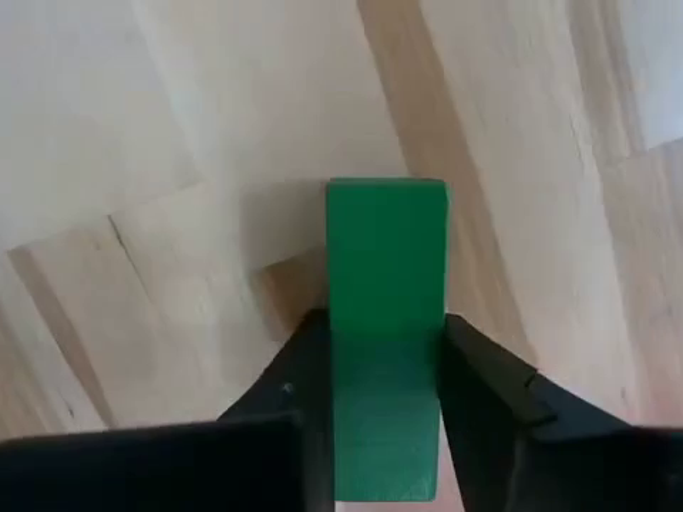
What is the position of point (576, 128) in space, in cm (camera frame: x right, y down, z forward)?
(5.0, -2.7, 9.6)

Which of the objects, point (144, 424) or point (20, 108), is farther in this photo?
point (144, 424)

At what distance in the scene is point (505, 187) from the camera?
9.9 cm

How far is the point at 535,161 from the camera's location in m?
0.097

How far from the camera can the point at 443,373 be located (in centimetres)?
9.1

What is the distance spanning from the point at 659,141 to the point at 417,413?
0.080 meters

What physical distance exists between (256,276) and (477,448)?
5.5 cm

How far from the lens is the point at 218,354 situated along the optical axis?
10.5 centimetres

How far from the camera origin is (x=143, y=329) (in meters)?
0.102

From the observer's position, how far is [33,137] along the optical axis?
90 mm

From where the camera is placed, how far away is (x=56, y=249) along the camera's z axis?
0.316 ft

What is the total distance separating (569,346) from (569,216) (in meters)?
0.033

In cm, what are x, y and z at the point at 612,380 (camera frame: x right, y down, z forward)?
(6.9, 3.2, 11.4)

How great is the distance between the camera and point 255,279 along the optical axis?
101mm

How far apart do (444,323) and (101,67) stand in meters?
0.083

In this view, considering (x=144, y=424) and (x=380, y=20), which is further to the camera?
(x=144, y=424)

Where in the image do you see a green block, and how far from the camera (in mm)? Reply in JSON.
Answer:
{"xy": [386, 334], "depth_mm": 93}
